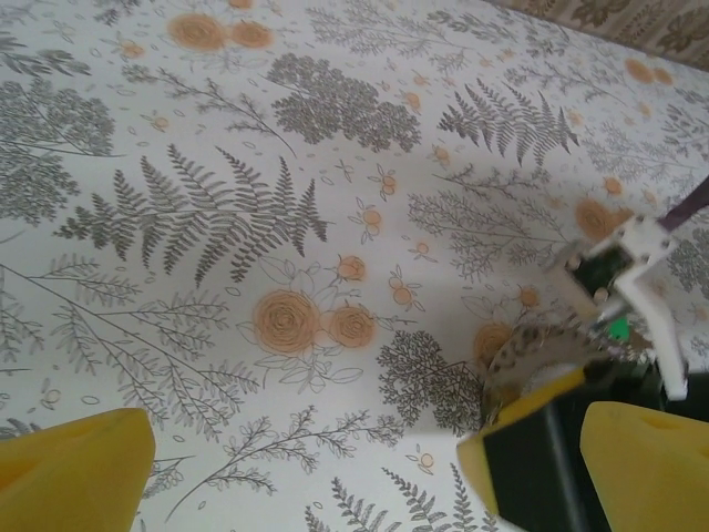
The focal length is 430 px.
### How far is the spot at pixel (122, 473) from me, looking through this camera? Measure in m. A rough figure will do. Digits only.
0.08

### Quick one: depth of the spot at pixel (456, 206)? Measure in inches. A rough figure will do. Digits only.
13

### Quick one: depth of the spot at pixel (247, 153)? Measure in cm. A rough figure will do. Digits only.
30

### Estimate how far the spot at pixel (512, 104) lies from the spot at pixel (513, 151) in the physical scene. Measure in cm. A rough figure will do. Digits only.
6

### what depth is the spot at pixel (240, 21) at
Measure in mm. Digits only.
350

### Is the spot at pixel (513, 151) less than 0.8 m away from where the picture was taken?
yes

